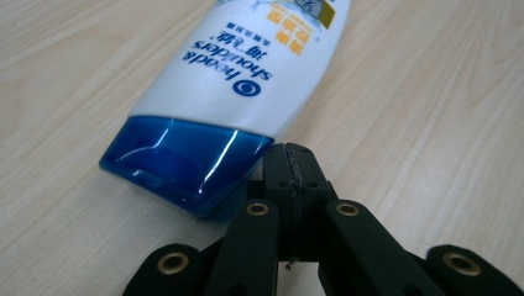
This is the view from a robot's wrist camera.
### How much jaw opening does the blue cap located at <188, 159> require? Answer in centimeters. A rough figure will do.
3 cm

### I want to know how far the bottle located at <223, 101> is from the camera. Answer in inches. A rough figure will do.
4 in

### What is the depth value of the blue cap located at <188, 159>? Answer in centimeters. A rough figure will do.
10 cm

